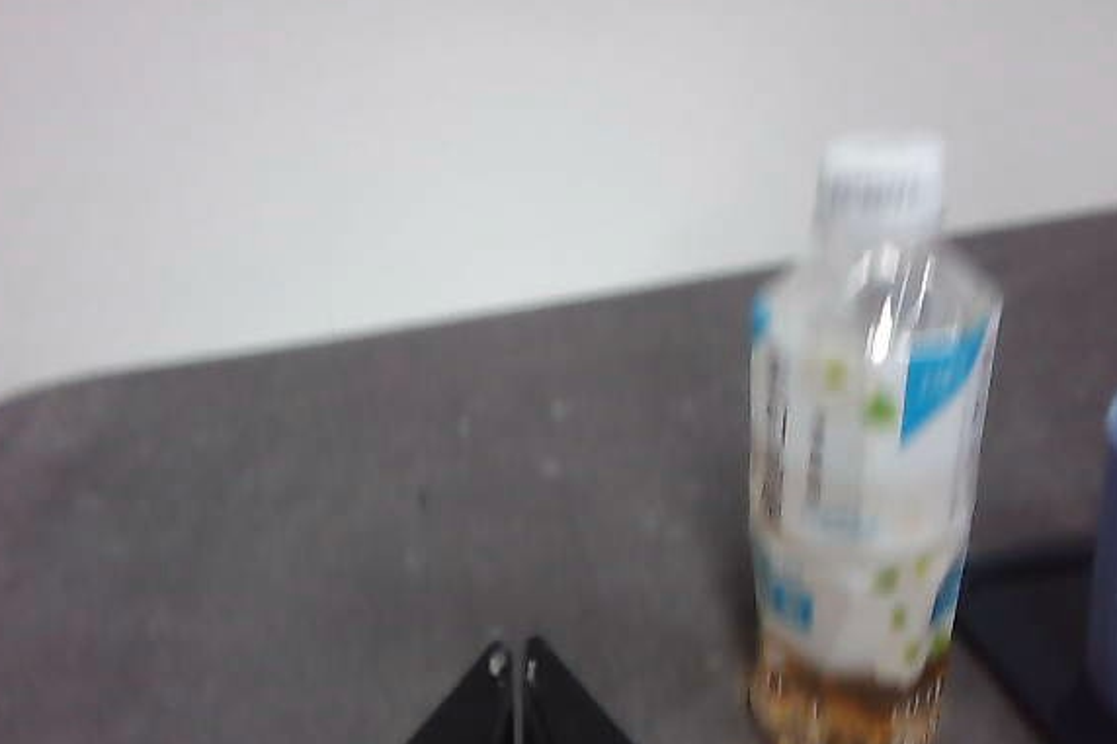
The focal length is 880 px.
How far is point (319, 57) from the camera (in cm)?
62.6
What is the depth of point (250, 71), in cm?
62.6
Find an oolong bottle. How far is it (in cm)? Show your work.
Location: (864, 463)
Opposite edges: (750, 441), (976, 473)
Size in pixels = √((976 − 750)² + (473 − 441)²) = 228 px
True size ≈ 6.1 cm
Distance = focal length × true size ÷ size in pixels = 880 × 6.1 ÷ 228 = 23.5 cm
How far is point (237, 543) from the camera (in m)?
0.48
